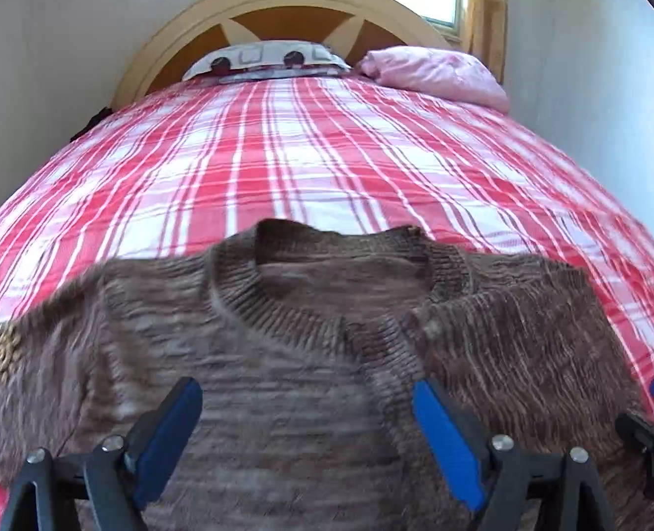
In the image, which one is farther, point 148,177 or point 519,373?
point 148,177

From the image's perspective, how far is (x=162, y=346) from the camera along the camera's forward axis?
0.15 meters

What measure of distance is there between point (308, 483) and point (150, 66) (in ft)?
5.64

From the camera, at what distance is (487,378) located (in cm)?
14.2

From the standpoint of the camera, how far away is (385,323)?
168 millimetres

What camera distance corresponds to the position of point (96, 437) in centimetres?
10.4

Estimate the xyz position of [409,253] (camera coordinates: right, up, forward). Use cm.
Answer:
(6.1, 1.0, 21.9)

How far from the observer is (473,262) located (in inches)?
8.46

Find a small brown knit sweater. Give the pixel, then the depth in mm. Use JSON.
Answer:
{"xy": [305, 388], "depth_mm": 139}

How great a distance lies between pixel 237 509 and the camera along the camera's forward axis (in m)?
0.09

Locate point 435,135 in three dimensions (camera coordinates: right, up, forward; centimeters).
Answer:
(19.7, 23.8, 48.8)

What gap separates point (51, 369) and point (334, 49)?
1.58 meters

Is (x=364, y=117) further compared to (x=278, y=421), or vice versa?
(x=364, y=117)

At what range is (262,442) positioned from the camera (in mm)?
117

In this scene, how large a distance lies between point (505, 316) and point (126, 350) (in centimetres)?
23.4

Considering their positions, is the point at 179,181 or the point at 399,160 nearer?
the point at 179,181

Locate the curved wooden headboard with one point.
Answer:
[285, 18]

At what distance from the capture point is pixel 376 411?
0.434ft

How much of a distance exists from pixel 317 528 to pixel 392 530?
33 millimetres
